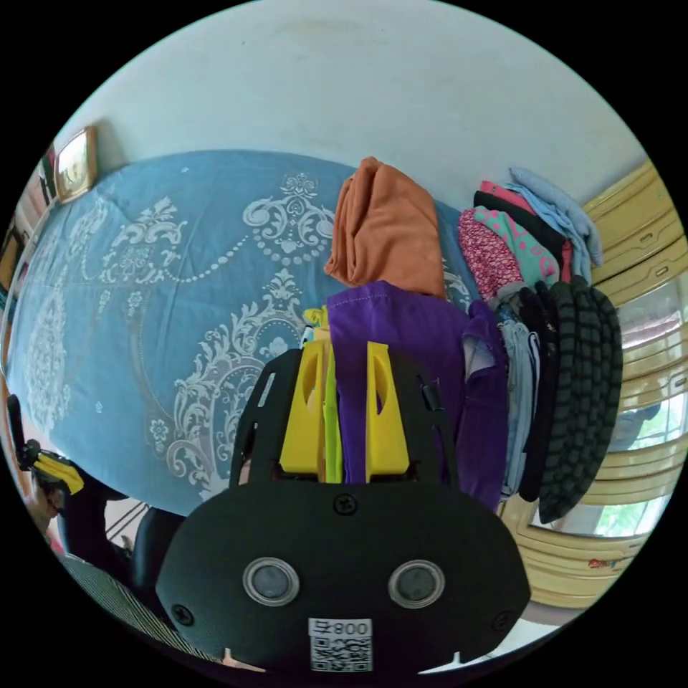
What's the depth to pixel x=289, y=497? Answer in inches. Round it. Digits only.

2

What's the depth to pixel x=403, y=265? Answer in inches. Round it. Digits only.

16

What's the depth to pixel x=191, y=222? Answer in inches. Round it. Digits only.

13

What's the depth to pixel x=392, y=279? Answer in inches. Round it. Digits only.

16

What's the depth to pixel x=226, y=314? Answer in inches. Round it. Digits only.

13

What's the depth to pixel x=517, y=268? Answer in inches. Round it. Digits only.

18

